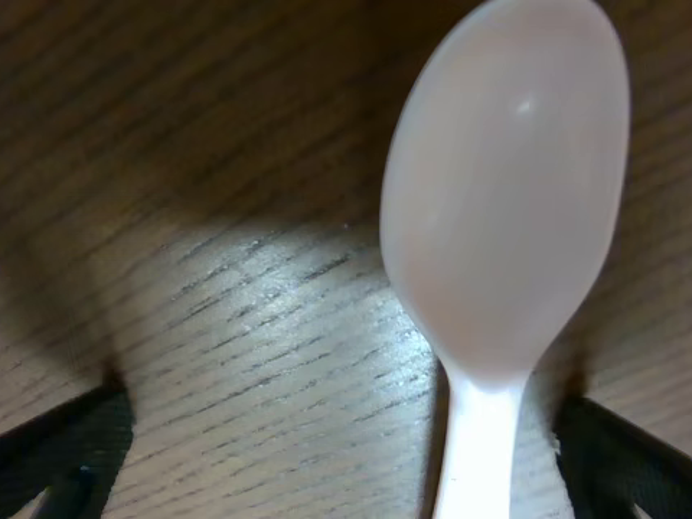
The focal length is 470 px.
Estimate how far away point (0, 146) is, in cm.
7.0
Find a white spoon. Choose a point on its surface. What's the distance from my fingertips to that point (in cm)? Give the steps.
Where the fingertips would meet: pixel (339, 429), depth ≈ 9.5 cm
White spoon: pixel (503, 185), depth ≈ 7.1 cm
Forward = object depth - fingertip depth = 7.1 - 9.5 = -2.4 cm
Right of the fingertips ≈ 2.5 cm
Down from the fingertips ≈ -4.6 cm
Total distance = sqrt(forward^2 + right^2 + down^2) = sqrt((-2.4)^2 + 2.5^2 + (-4.6)^2) = 5.8 cm
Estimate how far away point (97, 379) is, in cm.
9.3
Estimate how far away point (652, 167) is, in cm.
7.0
